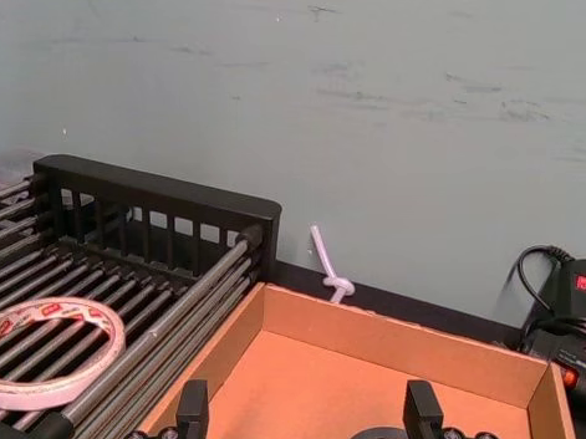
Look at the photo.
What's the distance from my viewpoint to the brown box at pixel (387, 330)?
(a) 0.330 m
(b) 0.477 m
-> a
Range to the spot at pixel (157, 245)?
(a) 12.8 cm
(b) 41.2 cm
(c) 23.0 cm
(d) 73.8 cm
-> b
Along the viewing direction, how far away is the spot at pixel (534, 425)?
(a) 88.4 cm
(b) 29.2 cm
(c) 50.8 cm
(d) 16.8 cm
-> b
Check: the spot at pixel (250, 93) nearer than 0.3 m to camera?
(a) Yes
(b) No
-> b
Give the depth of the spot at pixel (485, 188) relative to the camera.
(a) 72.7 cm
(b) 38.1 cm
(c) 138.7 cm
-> b
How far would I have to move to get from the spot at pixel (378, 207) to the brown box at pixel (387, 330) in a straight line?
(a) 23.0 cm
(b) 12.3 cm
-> b
